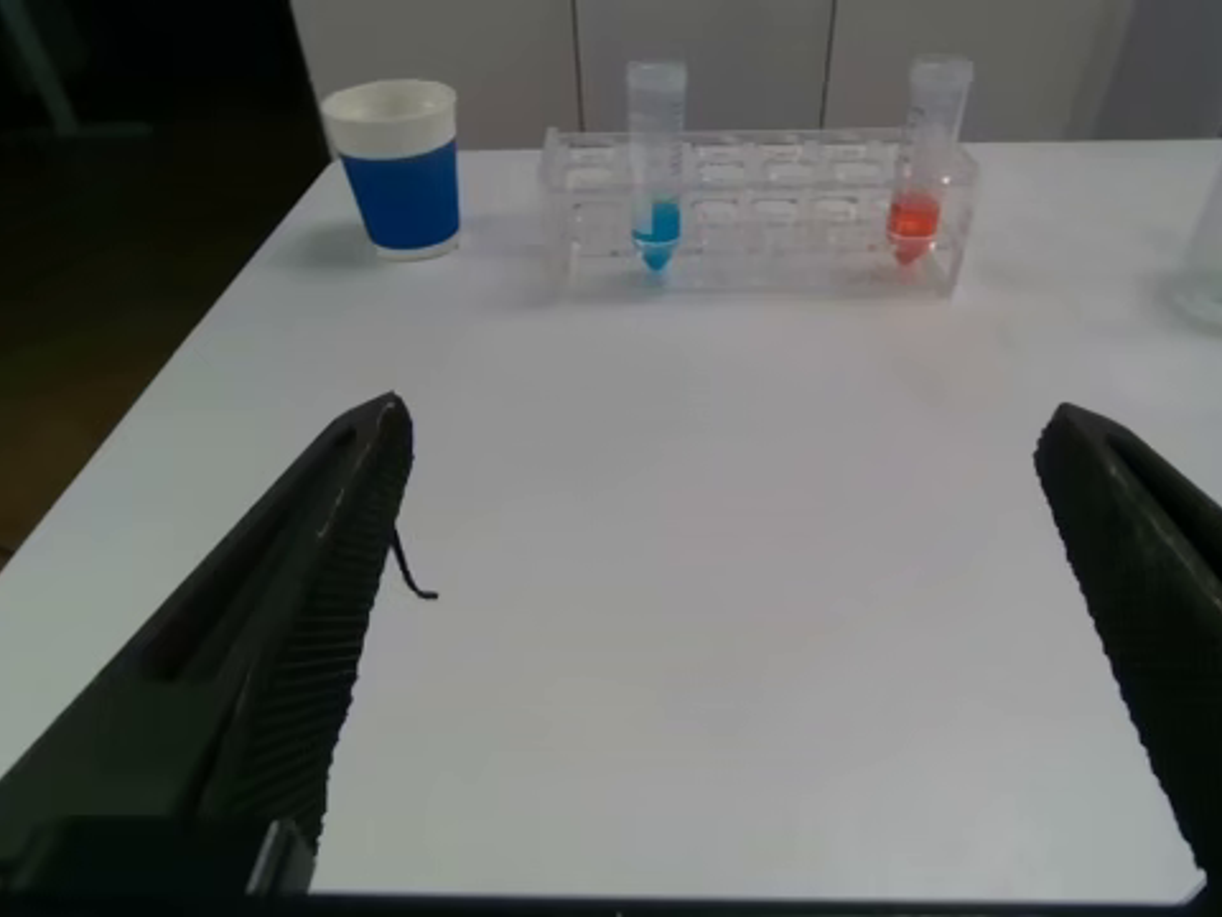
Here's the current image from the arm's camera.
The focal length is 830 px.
**Question:** In the real world, how wide is the blue paper cup?
**Answer:** 6.2 centimeters

**Question:** How long is the blue paper cup, as best you can tell?
**Answer:** 10.7 centimeters

**Question:** how far away is the blue paper cup from the camera in this shot
**Answer:** 50.6 centimeters

